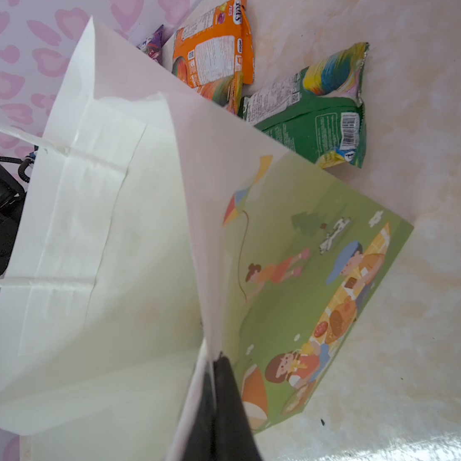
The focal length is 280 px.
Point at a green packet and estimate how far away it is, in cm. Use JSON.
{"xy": [306, 110], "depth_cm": 30.1}
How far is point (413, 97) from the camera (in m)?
0.280
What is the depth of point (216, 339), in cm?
8.7
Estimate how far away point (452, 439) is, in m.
0.227
